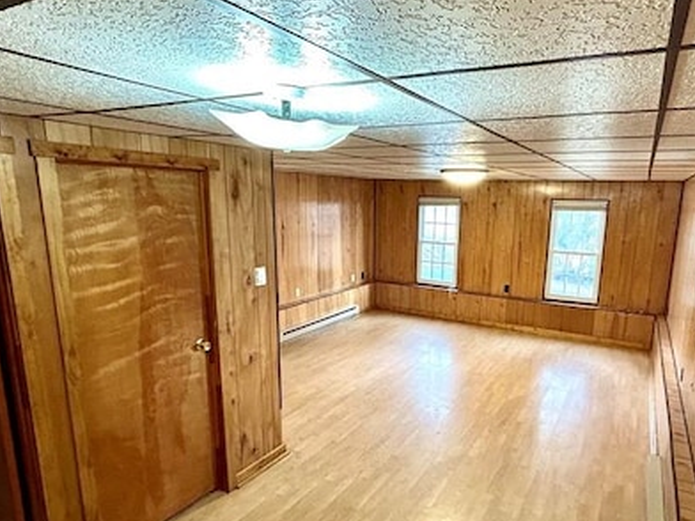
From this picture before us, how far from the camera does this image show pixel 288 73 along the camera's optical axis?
1194mm

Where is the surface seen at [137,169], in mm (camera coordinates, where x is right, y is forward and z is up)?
(-995, 2484, 430)

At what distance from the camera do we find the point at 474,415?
3.99 m

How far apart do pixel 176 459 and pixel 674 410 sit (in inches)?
126

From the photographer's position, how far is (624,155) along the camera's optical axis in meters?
2.77

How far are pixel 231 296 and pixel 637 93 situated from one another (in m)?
2.38

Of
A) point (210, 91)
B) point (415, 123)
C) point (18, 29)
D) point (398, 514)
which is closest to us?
point (18, 29)

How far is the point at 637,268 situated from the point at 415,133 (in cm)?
479

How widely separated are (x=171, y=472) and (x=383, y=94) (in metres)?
2.44

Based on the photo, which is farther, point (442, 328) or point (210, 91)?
point (442, 328)

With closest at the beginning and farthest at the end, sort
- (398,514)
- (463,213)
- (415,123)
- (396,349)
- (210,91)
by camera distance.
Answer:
(210,91) → (415,123) → (398,514) → (396,349) → (463,213)

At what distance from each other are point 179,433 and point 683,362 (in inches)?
142

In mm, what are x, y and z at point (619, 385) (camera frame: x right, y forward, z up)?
(2811, 4509, -1291)

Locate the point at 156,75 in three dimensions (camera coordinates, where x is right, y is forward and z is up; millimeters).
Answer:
(-458, 1274, 450)

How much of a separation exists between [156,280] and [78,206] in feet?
1.68

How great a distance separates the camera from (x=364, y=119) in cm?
180

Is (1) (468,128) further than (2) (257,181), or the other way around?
(2) (257,181)

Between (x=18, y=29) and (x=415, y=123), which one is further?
(x=415, y=123)

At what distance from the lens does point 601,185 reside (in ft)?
18.7

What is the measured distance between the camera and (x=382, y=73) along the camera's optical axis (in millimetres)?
1148

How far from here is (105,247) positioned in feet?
7.81

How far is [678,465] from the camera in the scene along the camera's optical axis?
89.9 inches

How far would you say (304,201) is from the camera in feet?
21.0
